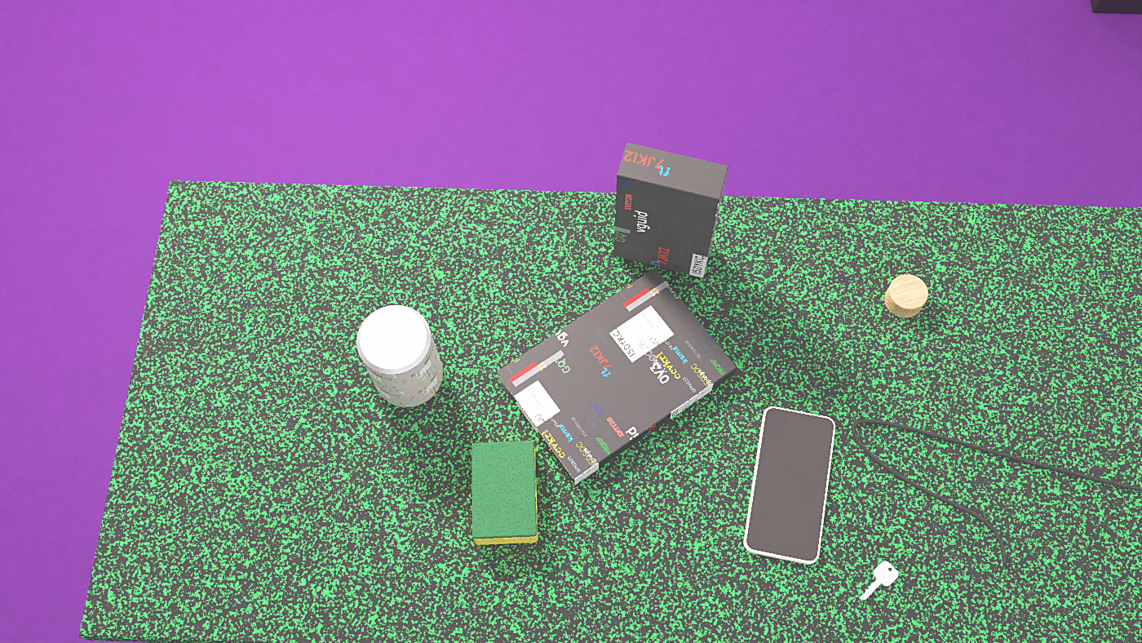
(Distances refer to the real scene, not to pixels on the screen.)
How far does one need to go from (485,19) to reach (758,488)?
4.578 ft

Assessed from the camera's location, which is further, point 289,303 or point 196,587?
point 289,303

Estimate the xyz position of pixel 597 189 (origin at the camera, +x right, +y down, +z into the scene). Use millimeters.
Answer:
(49, -244, 2130)

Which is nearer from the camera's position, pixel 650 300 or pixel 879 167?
pixel 650 300

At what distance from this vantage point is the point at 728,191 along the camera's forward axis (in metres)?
2.12

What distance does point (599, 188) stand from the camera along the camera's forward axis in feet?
6.99

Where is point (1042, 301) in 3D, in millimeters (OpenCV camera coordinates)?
(518, -22, 1262)

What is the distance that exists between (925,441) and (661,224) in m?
0.36

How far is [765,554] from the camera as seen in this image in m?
1.15

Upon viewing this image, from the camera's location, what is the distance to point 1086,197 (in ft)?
6.91

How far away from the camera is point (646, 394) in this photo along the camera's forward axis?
1.20m

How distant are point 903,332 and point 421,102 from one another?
1237 millimetres

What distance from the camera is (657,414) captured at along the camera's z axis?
1.20m

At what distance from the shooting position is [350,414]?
1.22 meters

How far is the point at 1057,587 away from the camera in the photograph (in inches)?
44.99

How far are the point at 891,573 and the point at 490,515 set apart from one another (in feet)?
1.33

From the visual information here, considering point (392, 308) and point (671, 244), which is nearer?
point (392, 308)

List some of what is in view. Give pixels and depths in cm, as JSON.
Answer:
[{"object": "phone", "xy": [790, 485], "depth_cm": 117.8}, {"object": "box", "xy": [666, 209], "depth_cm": 116.0}]
